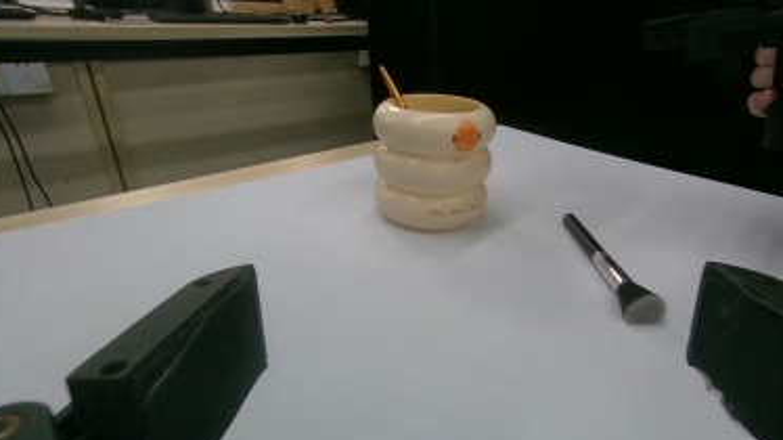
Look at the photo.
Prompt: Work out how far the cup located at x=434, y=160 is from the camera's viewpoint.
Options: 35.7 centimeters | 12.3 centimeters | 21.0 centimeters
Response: 35.7 centimeters

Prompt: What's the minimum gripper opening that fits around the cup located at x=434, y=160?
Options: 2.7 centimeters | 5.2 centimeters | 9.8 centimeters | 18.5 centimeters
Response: 9.8 centimeters

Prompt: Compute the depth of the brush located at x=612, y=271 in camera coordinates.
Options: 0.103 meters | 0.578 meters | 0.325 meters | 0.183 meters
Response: 0.325 meters

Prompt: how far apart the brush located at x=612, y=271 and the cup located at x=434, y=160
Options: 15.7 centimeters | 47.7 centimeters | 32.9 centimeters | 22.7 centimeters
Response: 15.7 centimeters

